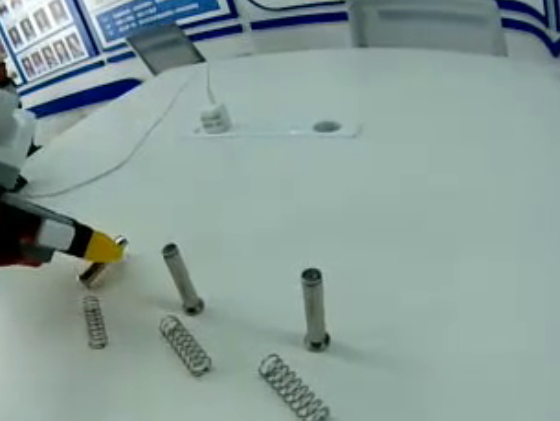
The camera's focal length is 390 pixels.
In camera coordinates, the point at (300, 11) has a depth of 79 inches.
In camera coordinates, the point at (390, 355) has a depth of 9 inches.
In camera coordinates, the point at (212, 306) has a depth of 11 inches.
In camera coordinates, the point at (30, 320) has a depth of 11 inches.
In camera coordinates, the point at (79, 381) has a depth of 9 inches.
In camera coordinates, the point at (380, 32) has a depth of 37 inches.
